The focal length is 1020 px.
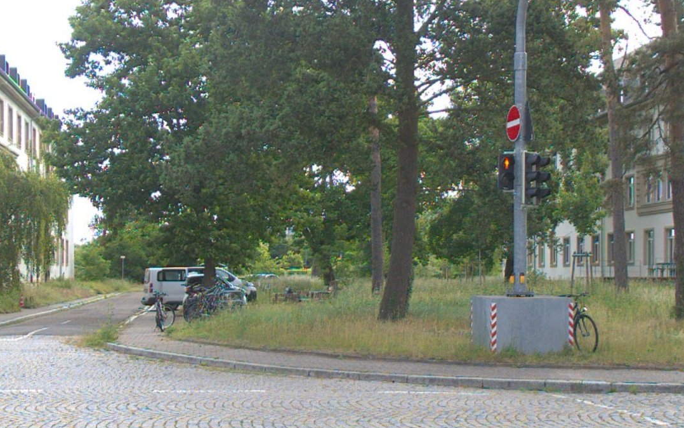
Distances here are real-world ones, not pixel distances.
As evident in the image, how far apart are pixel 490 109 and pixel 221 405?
54.3 ft

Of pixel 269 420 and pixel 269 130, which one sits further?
pixel 269 130

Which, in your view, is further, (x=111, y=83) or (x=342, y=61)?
(x=111, y=83)

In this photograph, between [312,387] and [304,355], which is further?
[304,355]

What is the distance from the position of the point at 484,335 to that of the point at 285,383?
4.51 m

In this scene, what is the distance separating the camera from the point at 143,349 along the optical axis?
20496 mm

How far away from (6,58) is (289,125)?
47270mm

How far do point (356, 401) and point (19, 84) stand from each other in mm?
61408

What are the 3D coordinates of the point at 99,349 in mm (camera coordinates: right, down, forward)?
(-5183, 2759, 21558)

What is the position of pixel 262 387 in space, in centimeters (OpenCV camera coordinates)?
(-109, 225, 1384)

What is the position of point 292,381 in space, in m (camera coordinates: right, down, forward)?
(-0.73, 2.37, 15.14)

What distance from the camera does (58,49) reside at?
3724 cm

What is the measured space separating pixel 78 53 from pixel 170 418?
27910 millimetres

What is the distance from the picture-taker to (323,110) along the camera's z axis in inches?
832

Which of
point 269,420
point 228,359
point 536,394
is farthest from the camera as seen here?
point 228,359

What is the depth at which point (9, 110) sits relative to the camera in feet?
200

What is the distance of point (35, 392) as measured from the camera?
1301cm

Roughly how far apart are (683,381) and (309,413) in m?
6.46

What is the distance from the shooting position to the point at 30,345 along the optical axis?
890 inches

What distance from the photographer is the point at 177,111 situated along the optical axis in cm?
3855

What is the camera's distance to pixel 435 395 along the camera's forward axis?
43.3 feet

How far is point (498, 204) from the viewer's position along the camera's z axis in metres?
23.4

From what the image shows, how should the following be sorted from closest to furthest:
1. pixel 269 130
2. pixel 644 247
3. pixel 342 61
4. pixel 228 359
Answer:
pixel 228 359
pixel 269 130
pixel 342 61
pixel 644 247
